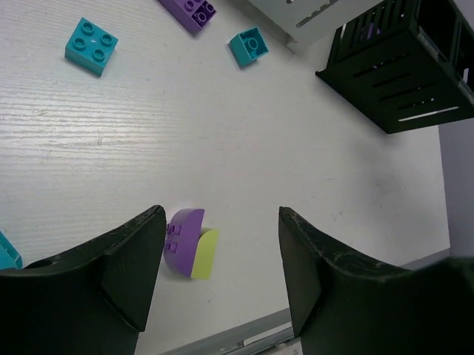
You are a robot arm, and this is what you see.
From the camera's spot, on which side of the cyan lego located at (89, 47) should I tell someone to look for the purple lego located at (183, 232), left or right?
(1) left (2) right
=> 2
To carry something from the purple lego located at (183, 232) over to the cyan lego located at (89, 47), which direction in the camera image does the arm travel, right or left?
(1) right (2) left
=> 2
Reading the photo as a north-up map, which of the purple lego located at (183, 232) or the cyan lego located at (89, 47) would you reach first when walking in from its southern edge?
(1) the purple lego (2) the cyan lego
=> 1
